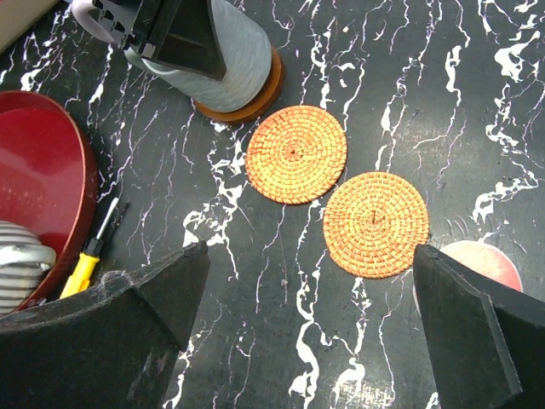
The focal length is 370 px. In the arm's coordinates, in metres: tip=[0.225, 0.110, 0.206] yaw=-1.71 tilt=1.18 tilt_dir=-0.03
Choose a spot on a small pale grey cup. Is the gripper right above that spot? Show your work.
Small pale grey cup: pixel (8, 260)
Going straight down, the gripper lands at: (370, 288)
Error right in the picture ≈ -0.324 m
Error up in the picture ≈ 0.029 m
Picture right, in the arm's axes = (cos(yaw), sin(yaw)) = (cos(-1.71), sin(-1.71)) = (-0.139, -0.990)
Picture up, in the arm's axes = (-sin(yaw), cos(yaw)) = (0.990, -0.139)
Move = error right · picture right + error up · picture up = -0.324 · (-0.139, -0.990) + 0.029 · (0.990, -0.139) = (0.074, 0.317) m
New position = tip + move = (0.225, 0.110) + (0.074, 0.317) = (0.299, 0.427) m
Distance to move = √(0.074² + 0.317²) = 0.326 m
Lined up (within 0.02 m)? 0.326 ≥ 0.02, so no
